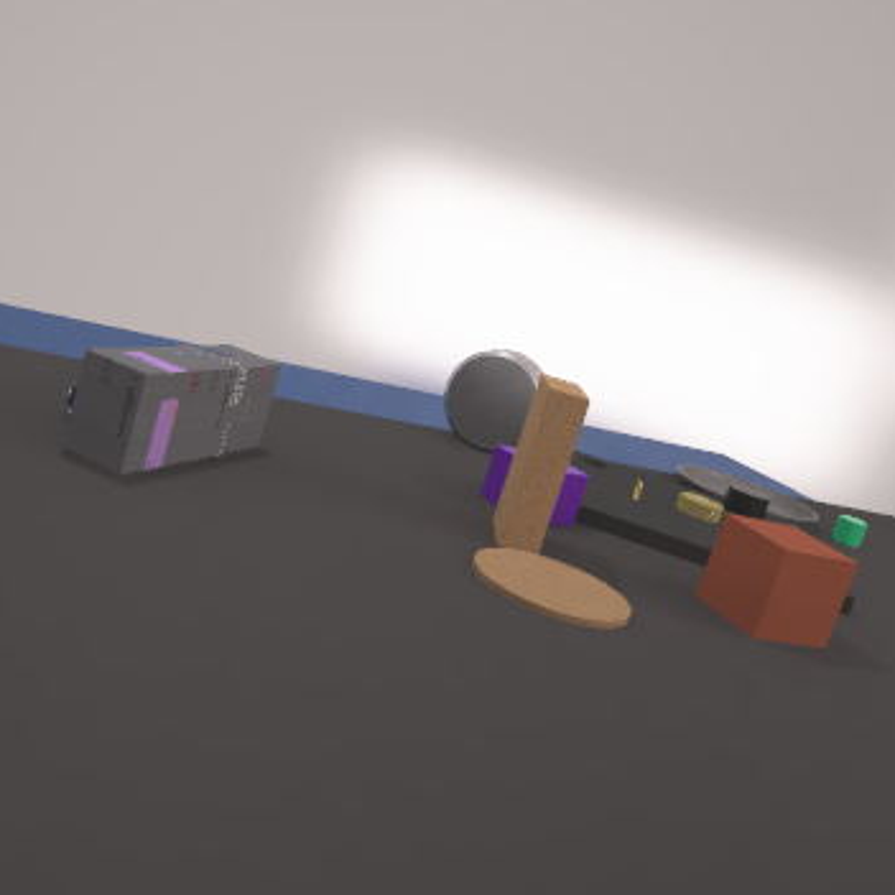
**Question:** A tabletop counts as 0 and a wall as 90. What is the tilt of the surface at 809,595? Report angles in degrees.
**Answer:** 90

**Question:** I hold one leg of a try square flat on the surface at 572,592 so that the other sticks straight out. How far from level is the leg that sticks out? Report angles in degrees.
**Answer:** 90

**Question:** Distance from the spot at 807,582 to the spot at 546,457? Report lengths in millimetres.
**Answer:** 164

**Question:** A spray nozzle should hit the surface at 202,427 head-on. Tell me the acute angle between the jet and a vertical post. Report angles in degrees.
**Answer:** 90

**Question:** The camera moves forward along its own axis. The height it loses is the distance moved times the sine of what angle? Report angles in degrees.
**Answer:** 12

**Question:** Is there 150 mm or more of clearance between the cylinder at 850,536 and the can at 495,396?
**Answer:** Yes.

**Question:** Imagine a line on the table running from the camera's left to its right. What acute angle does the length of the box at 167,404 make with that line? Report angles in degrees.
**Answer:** 69

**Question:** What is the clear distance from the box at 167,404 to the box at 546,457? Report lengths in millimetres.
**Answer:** 159

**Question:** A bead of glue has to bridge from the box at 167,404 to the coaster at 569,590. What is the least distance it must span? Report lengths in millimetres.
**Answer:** 168

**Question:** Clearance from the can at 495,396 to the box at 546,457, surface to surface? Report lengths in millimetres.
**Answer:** 180

